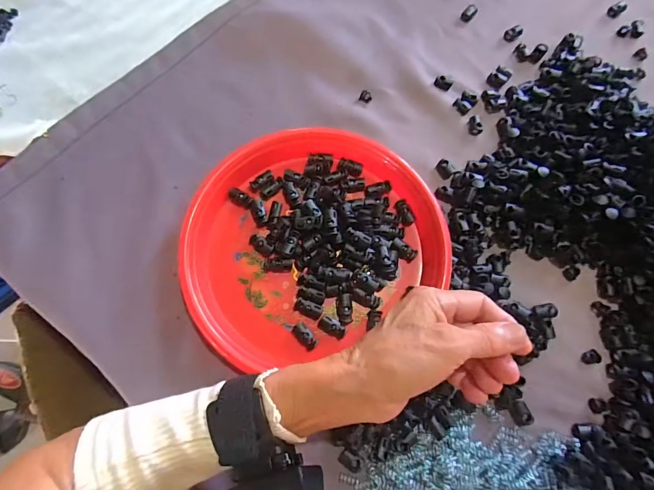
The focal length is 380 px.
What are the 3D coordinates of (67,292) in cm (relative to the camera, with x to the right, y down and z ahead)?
(-25.9, 4.8, 36.3)

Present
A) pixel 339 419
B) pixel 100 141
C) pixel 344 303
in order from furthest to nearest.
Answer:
1. pixel 100 141
2. pixel 344 303
3. pixel 339 419

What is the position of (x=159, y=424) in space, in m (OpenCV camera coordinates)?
(-0.105, 0.112, 0.230)

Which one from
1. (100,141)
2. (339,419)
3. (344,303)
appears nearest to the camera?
(339,419)

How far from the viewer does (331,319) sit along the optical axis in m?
0.361

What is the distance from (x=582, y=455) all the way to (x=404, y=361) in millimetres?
241

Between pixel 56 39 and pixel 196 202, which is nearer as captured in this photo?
pixel 196 202

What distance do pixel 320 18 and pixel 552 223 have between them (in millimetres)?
359

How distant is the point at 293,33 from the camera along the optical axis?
0.457 meters

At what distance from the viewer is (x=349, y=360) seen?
0.229 metres

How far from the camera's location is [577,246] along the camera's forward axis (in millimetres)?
399

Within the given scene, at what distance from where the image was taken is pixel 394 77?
454 millimetres

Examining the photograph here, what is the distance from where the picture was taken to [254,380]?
0.768 feet

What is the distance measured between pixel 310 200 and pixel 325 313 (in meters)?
0.115

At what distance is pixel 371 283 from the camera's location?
367mm

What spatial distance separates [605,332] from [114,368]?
1.546 feet

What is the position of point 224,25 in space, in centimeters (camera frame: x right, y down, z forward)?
(-12.5, -26.5, 45.1)

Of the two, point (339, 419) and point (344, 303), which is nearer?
point (339, 419)

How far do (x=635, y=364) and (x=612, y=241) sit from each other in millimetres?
117

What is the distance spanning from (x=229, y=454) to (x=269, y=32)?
1.457ft

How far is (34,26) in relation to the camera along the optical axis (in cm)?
45.9

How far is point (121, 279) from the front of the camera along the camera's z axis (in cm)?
37.1

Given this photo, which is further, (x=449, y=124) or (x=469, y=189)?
(x=449, y=124)
